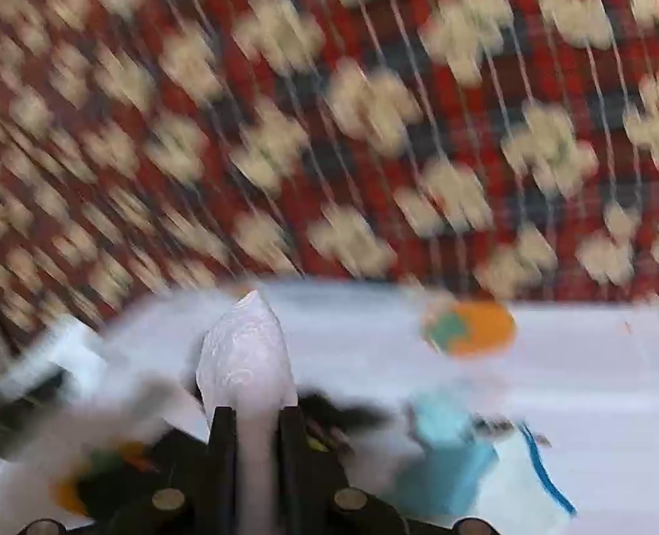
Measure pixel column 586, row 374 to the pale pink cloth at column 249, row 368, straight line. [mm] -> Approximately 266 mm.
So how far is pixel column 494, row 60 from pixel column 319, row 269? [mm] -> Approximately 262 mm.
Estimate how far from the lens pixel column 517, row 287 is. [mm] -> Approximately 354 mm.
What's the distance between pixel column 517, row 287 and pixel column 544, row 248? [mm] -> Approximately 49 mm.
